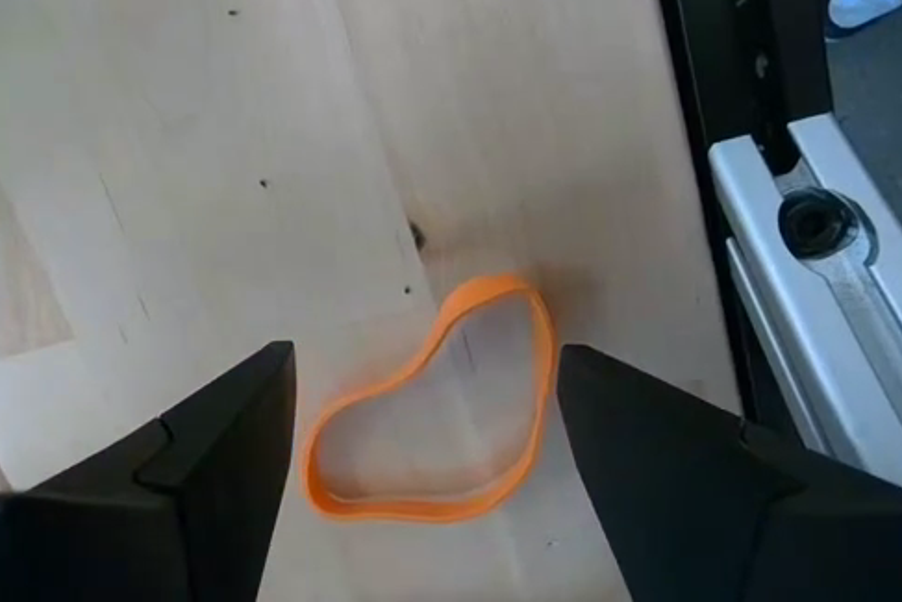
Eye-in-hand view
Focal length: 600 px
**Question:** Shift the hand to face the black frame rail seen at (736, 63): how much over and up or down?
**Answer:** 0.046 meters to the right, then 0.054 meters up

